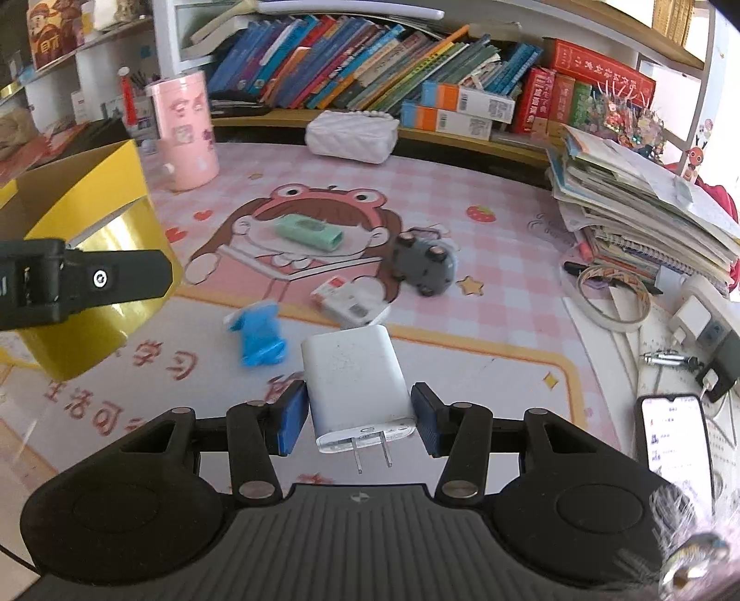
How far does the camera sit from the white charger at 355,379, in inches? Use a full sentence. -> In camera coordinates, the white charger at 355,379 has a depth of 4.9 in.
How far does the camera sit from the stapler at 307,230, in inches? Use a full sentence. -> In camera coordinates, the stapler at 307,230 has a depth of 12.5 in.
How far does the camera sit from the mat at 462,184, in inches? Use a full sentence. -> In camera coordinates, the mat at 462,184 has a depth of 17.4 in.
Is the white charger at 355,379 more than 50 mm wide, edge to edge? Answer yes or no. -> no
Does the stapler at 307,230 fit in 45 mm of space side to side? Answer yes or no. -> yes
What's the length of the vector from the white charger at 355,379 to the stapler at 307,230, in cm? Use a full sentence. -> The Euclidean distance from the white charger at 355,379 to the stapler at 307,230 measures 22.2 cm.
